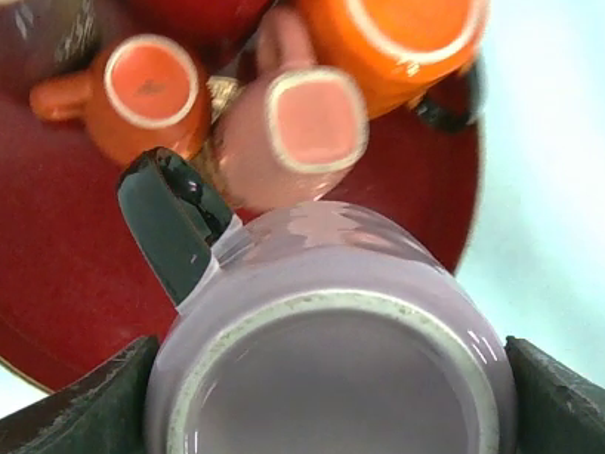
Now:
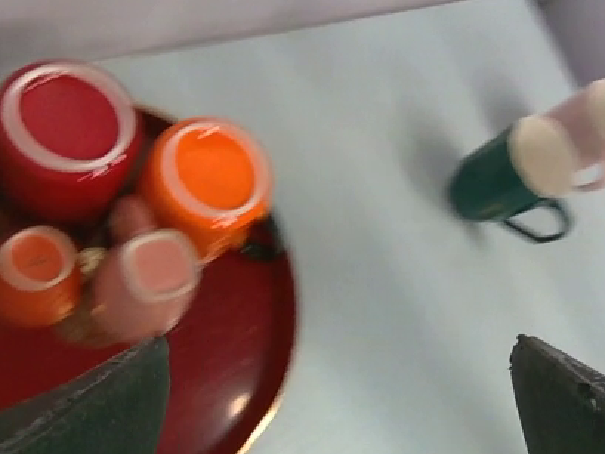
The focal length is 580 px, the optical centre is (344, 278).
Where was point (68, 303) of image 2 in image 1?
[190, 148]
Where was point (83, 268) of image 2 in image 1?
[213, 102]
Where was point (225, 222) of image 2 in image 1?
[412, 68]
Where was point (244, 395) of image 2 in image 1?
hidden
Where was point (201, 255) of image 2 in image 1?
[372, 112]
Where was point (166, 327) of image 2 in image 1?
[309, 200]
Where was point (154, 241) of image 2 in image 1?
[310, 84]
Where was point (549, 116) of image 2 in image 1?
out of view
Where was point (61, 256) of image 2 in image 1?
[184, 83]
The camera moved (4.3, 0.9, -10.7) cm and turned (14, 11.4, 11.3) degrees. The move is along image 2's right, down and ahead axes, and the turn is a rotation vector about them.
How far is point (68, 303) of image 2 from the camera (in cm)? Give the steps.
In image 1: (190, 148)
Lens distortion: small
Without the rotation = (190, 148) rotated by (-14, -11.4, -11.3) degrees = (52, 333)
Disparity in y = 333 - 303 = 30 px
Pixels from centre = 333 - 278 = 55 px
Depth = (focal length * move down - pixels from centre * move ahead) / disparity = (580 * 0.9 - 55 * (-10.7)) / 30 = (522 - (-588.5)) / 30 = 1110.5 / 30 = 37.0 cm
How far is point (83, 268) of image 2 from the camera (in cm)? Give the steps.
In image 1: (213, 102)
Lens distortion: small
Without the rotation = (213, 102) rotated by (-14, -11.4, -11.3) degrees = (72, 283)
Disparity in y = 283 - 268 = 15 px
Pixels from centre = 283 - 278 = 5 px
Depth = (focal length * move down - pixels from centre * move ahead) / disparity = (580 * 0.9 - 5 * (-10.7)) / 15 = (522 - (-53.5)) / 15 = 575.5 / 15 = 38.4 cm
